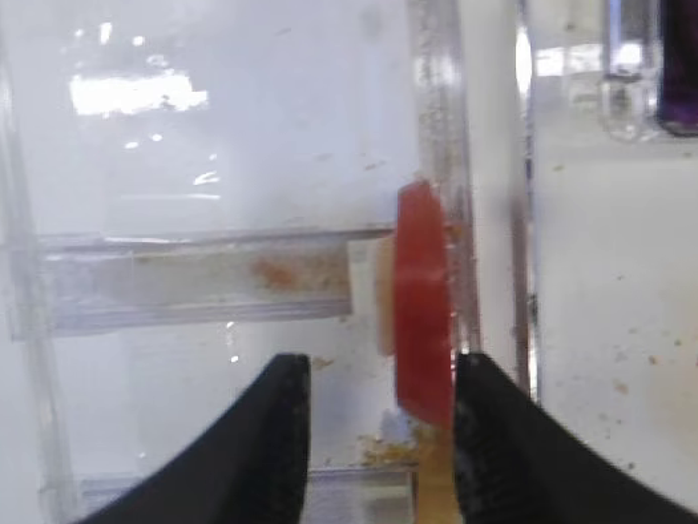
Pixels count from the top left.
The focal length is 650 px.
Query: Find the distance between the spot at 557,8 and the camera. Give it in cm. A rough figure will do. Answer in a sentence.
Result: In camera coordinates, the spot at 557,8 has a depth of 24 centimeters.
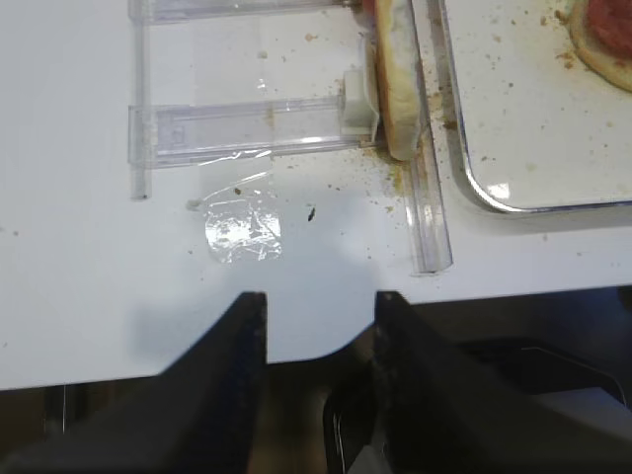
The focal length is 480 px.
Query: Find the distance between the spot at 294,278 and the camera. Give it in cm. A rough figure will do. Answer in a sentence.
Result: In camera coordinates, the spot at 294,278 has a depth of 28 centimeters.
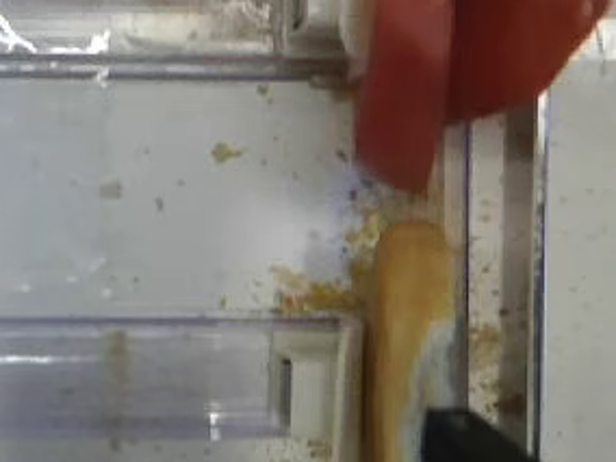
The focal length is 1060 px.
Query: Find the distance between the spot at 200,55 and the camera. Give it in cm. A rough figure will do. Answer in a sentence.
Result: In camera coordinates, the spot at 200,55 has a depth of 30 centimeters.
